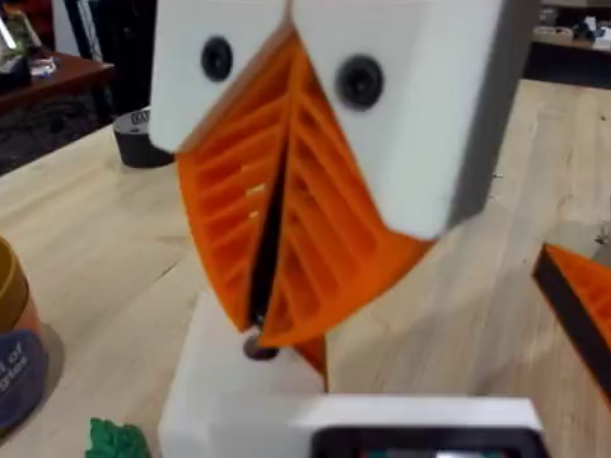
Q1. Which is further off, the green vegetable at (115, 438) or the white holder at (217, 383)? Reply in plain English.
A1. Of the green vegetable at (115, 438) and the white holder at (217, 383), the one with the larger depth is the green vegetable.

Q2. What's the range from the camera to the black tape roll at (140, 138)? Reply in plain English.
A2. The distance between the camera and the black tape roll at (140, 138) comes out to 600 millimetres.

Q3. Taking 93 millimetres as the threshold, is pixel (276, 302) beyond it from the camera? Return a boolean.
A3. true

